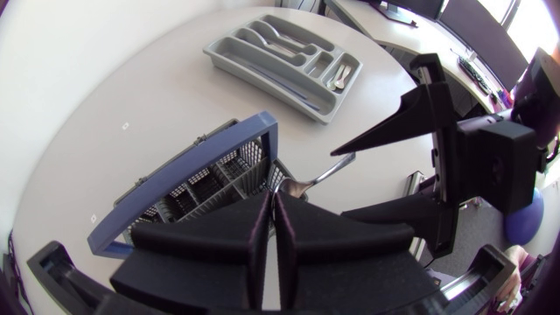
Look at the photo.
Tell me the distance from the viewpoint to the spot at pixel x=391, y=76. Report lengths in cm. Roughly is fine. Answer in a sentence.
The spot at pixel x=391, y=76 lies at roughly 55 cm from the camera.
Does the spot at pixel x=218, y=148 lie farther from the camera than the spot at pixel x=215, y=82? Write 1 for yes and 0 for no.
0
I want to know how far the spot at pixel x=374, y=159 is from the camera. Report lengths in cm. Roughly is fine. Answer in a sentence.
The camera sees the spot at pixel x=374, y=159 at a depth of 40 cm.
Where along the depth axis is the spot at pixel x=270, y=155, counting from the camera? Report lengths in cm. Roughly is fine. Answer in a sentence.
The depth of the spot at pixel x=270, y=155 is 23 cm.
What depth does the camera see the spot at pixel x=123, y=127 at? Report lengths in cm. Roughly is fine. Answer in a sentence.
The image puts the spot at pixel x=123, y=127 at a depth of 38 cm.
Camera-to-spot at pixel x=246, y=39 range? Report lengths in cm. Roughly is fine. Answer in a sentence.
From the viewpoint of this photo, the spot at pixel x=246, y=39 is 53 cm away.
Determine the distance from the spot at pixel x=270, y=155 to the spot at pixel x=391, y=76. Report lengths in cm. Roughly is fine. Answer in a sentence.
The spot at pixel x=391, y=76 lies at a distance from the spot at pixel x=270, y=155 of about 57 cm.
